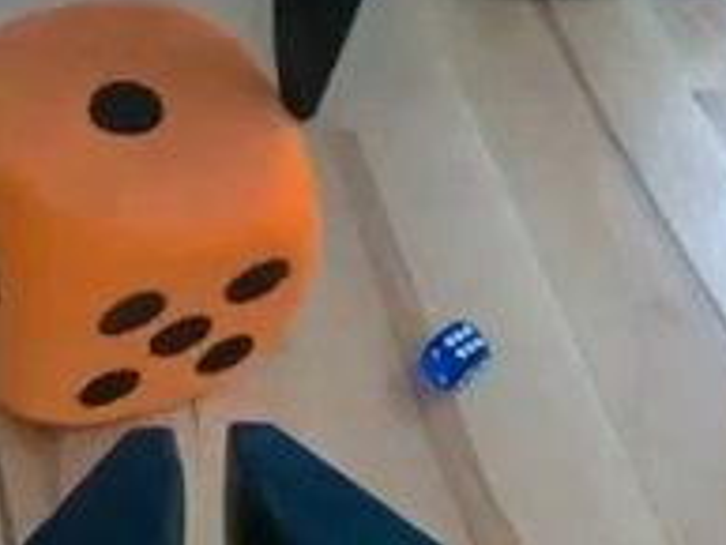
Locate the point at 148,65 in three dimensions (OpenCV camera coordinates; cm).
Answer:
(-5.1, -4.9, 29.0)

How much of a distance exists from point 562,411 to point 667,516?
0.128ft

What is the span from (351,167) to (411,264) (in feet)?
0.13

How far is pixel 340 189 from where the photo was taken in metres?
0.40

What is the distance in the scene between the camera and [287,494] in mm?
91

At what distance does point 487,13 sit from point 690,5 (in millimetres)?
86

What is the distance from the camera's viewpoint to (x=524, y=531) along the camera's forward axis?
13.32 inches

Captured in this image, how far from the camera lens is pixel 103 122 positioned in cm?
27.4

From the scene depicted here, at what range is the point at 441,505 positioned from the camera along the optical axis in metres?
0.34

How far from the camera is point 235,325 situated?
30.2cm

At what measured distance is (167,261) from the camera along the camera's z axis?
266mm

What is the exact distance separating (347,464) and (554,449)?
0.199 feet

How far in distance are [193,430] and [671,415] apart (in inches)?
5.54

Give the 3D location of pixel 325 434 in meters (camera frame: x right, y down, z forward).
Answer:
(-0.011, 0.044, 0.339)

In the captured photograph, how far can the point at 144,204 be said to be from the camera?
26.3cm

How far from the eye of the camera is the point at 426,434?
0.35m

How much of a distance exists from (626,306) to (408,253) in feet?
0.22

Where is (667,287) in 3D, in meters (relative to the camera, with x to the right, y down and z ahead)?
(0.092, 0.005, 0.408)
